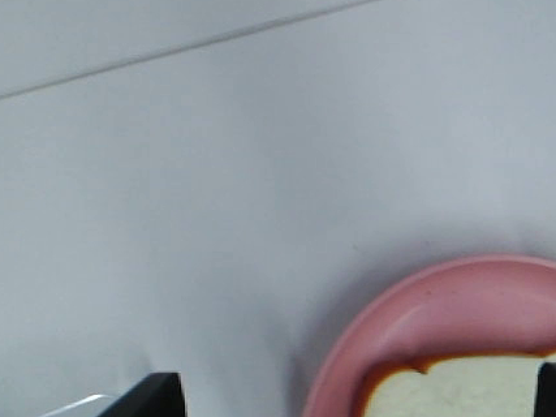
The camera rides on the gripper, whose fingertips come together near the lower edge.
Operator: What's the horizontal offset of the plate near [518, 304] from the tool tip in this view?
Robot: 0.087 meters right.
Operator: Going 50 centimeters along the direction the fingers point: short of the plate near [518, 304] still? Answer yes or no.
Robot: No
